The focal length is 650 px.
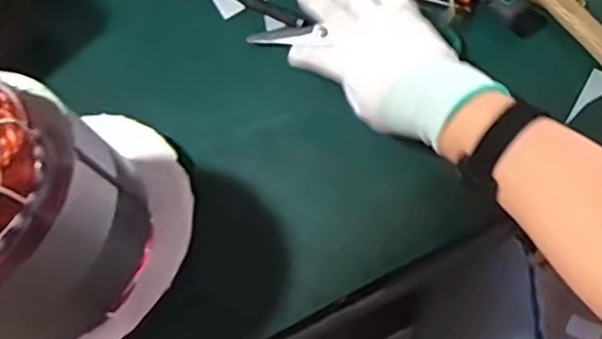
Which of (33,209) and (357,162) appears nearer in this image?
(33,209)

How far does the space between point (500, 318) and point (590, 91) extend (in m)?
0.239

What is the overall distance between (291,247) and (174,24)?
25.7cm

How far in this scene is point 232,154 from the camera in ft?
1.828

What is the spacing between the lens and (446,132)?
1.401ft

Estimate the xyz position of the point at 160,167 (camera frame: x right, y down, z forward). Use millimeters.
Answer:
(-108, -4, 547)

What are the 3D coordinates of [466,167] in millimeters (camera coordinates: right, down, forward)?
(110, -1, 418)

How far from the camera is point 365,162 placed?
555 millimetres

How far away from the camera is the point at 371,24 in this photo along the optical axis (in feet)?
1.630

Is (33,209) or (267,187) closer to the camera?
(33,209)

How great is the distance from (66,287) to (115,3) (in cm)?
32.4

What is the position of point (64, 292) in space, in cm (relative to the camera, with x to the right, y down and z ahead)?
(-14.1, 7.3, 44.1)

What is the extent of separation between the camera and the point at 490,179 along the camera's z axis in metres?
0.401

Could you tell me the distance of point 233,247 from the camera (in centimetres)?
59.0

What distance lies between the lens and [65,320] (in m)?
0.461

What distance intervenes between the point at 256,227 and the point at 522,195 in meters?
0.277

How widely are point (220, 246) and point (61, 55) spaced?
9.01 inches

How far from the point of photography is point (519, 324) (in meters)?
0.612

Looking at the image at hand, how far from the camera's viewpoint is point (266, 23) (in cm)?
61.4

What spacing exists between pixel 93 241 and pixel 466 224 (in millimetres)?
250
